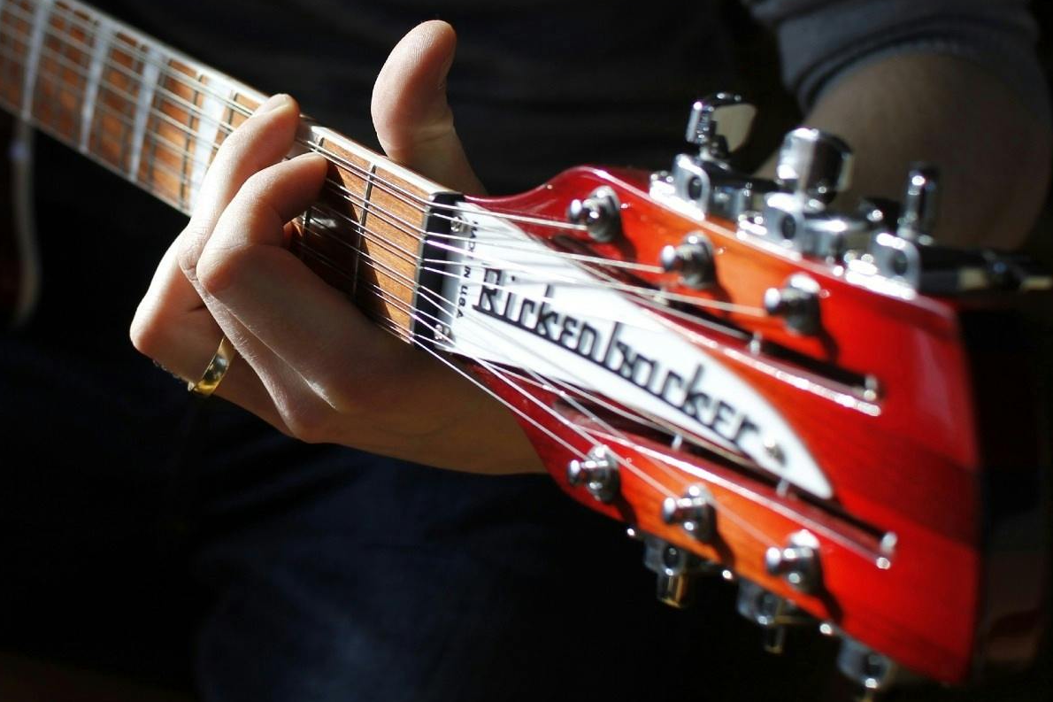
What's the 3D distance the electric guitar at pixel (533, 294) to the guitar neck at pixel (121, 95), in millimetres? Leave out the unit.
Answer:
269
depth from camera for the chrome tuner hardware at pixel (811, 196)
I need it in millimetres. Leave out the unit.
Answer:
574
For the log: distance between the chrome tuner hardware at pixel (811, 196) and the chrome hardware at pixel (712, 159), in millimetres? Leave out the unit.
Answer:
38
Of the guitar neck at pixel (121, 95) and the chrome hardware at pixel (712, 159), which has the smaller depth?
Answer:
chrome hardware
Distance of the electric guitar at pixel (533, 294) from the lens, in millimetres? Leave out the unit.
Answer:
630
